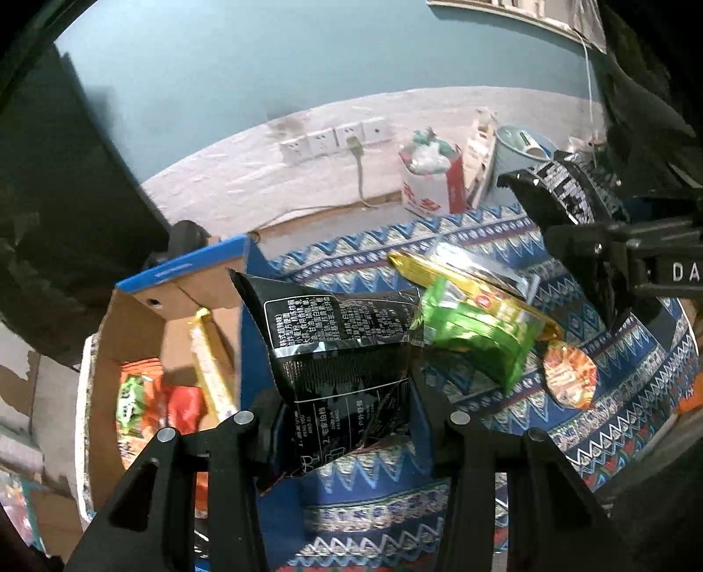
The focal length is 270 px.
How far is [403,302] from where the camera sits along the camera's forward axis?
0.115 metres

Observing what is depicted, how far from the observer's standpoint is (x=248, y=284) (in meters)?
0.089

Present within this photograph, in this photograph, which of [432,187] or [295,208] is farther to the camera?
[295,208]

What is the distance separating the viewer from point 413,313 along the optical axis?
0.372 feet

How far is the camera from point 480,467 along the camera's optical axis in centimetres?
5.3

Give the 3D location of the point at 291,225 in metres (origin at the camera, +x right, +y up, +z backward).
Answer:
(-0.216, 0.262, -0.954)

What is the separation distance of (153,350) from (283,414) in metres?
0.355

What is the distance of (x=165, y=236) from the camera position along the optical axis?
31.00 inches

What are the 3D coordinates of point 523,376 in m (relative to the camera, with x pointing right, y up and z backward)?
(0.189, -0.087, -0.241)

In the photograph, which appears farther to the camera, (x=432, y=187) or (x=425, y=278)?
(x=432, y=187)

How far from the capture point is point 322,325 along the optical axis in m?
0.090

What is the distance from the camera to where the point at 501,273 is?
285 mm

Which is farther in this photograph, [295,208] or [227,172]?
[295,208]

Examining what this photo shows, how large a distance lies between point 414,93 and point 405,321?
2.686 feet

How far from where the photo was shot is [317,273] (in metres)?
0.331

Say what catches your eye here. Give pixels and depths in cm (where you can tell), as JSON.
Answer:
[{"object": "gold pack", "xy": [462, 286], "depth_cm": 26.5}, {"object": "blue patterned cloth", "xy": [615, 396]}, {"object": "open box", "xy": [176, 308], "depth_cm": 32.8}, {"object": "yellow bar", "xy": [211, 370], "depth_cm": 24.3}, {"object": "black bag", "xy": [338, 352], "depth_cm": 8.8}, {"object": "round orange snack", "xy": [569, 374], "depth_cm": 18.4}]

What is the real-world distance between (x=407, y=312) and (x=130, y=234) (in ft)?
2.873

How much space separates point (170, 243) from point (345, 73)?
2.487ft
